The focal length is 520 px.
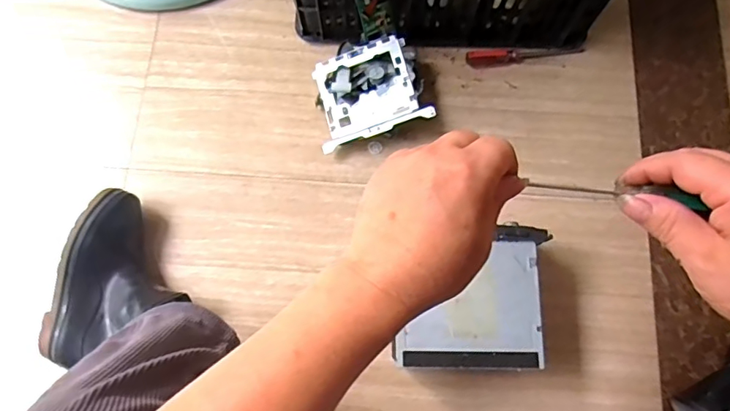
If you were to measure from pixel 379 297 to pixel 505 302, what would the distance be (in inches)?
16.28

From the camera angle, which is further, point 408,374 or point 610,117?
point 610,117

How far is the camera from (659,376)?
0.734 metres

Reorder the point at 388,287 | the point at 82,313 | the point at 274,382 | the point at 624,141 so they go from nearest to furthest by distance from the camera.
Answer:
1. the point at 274,382
2. the point at 388,287
3. the point at 82,313
4. the point at 624,141

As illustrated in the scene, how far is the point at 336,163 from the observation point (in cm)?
80.3

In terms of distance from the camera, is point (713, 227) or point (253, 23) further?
point (253, 23)

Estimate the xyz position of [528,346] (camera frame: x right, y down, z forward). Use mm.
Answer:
(198, 170, 626)

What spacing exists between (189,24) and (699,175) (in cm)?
82.2

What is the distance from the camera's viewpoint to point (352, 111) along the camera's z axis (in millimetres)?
788

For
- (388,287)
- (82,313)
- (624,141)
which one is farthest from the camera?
(624,141)

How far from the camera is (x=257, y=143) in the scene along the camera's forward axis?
2.687 feet

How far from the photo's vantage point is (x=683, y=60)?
0.840 meters

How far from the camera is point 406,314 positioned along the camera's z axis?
0.274 m

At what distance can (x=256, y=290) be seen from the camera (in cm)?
75.0

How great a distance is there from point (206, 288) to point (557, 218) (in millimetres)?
534

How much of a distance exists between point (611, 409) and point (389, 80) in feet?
1.868

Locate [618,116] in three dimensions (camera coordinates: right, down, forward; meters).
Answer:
(0.405, -0.142, 0.826)

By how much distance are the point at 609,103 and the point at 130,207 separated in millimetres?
757

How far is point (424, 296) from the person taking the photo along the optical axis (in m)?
0.276

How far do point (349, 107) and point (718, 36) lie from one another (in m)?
0.626

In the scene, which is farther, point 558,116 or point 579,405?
point 558,116

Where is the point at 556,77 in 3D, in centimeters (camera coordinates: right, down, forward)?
(31.3, -20.9, 84.6)

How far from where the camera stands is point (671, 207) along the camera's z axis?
0.974ft
